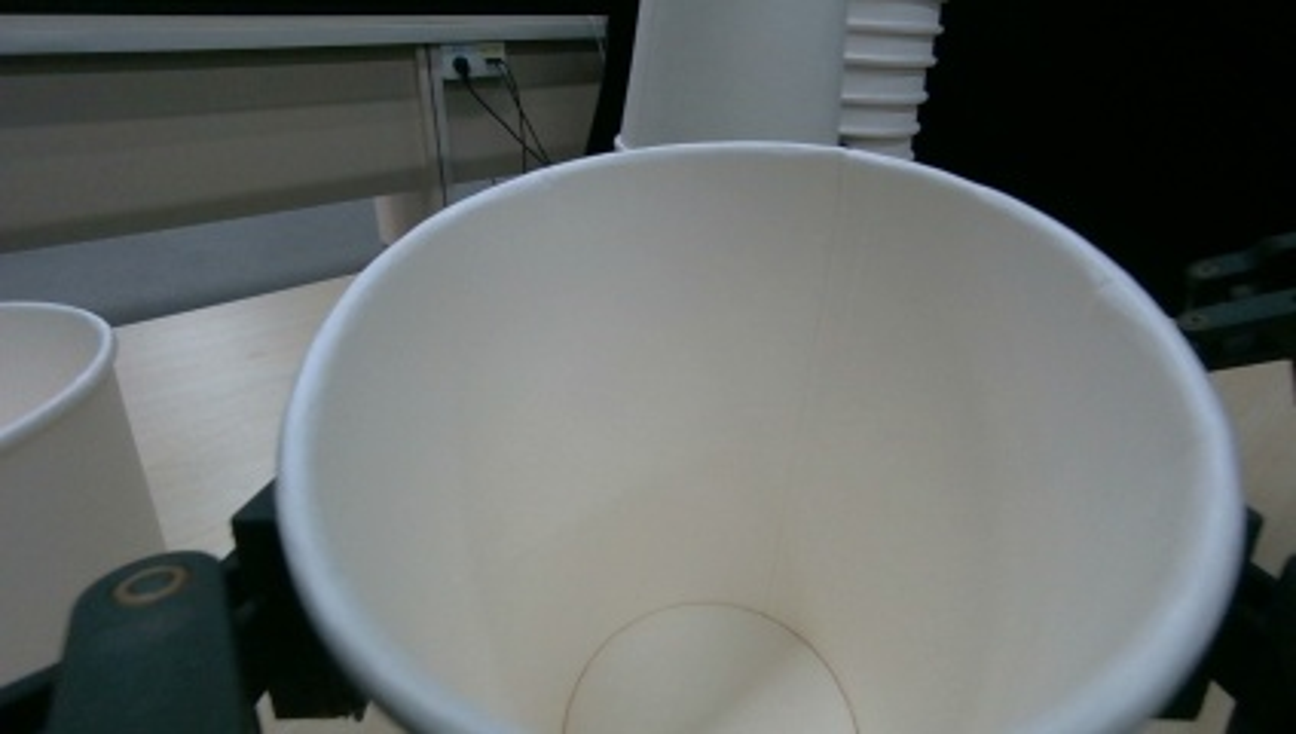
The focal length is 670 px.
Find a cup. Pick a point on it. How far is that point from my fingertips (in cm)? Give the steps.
Where the fingertips would meet: at (704, 412), depth ≈ 11.4 cm
Cup: at (765, 444), depth ≈ 12.4 cm
Forward = object depth - fingertip depth = 12.4 - 11.4 = 1.0 cm
Right of the fingertips ≈ 1.2 cm
Down from the fingertips ≈ 0.7 cm
Distance = sqrt(forward^2 + right^2 + down^2) = sqrt(1.0^2 + 1.2^2 + 0.7^2) = 1.7 cm
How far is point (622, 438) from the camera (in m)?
0.116
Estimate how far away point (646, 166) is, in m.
0.098
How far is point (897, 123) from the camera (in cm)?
29.6
